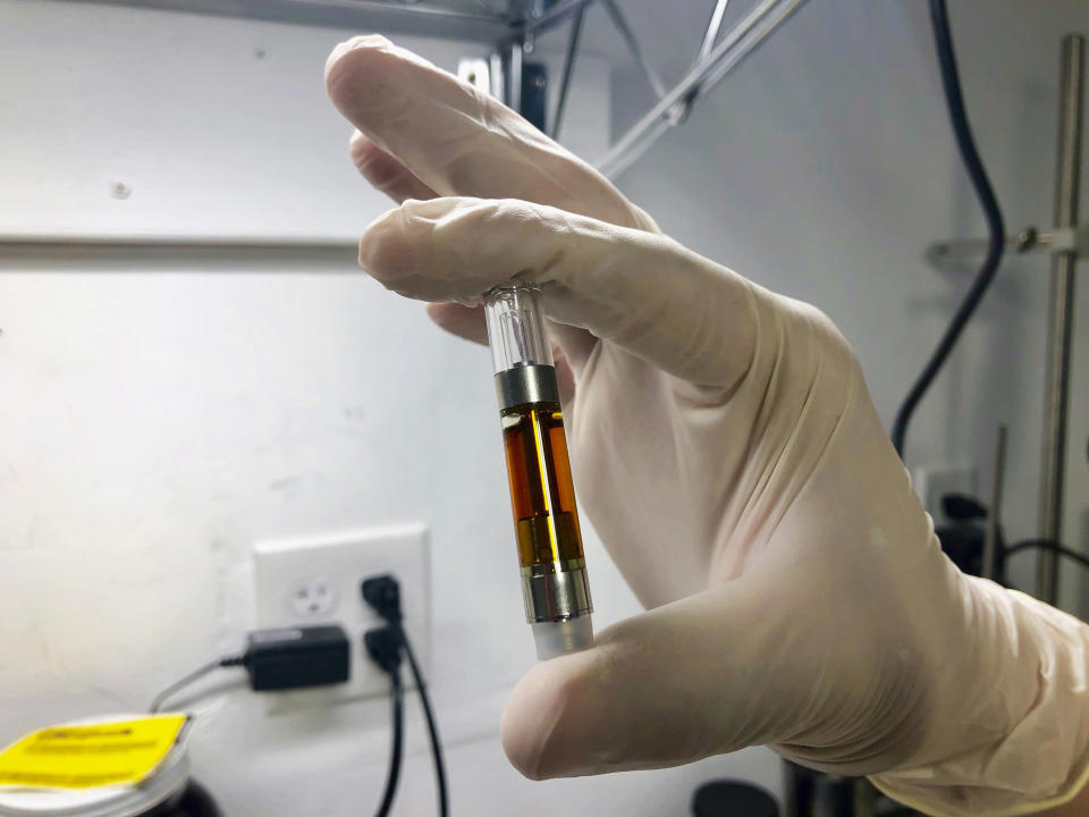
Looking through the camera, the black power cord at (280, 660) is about 0.550 metres away.
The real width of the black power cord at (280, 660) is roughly 0.039 metres.
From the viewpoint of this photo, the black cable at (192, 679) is 0.549 metres away.
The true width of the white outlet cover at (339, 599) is 0.121 metres.
